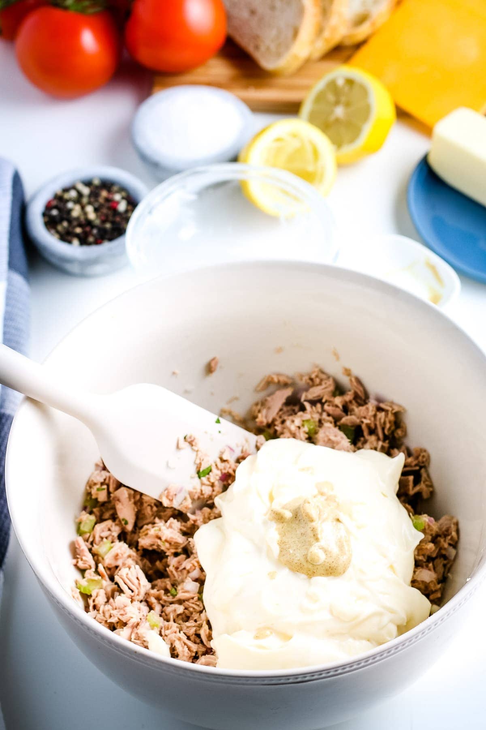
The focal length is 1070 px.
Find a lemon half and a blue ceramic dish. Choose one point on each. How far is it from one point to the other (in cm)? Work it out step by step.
Lemon half: pixel (290, 157), depth ≈ 64.1 cm
Blue ceramic dish: pixel (79, 253), depth ≈ 59.6 cm
Offset in the image plane ≈ 13.4 cm
Depth offset = 64.1 − 59.6 = 4.5 cm
Distance = √(offset in the image plane² + depth offset²) = √(13.4² + 4.5²) = 14.1 cm
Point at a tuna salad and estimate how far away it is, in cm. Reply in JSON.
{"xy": [163, 531], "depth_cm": 49.0}
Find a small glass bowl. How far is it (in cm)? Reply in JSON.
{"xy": [228, 220], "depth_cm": 64.2}
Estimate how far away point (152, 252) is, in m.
0.62
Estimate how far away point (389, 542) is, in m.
0.47
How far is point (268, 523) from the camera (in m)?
0.47
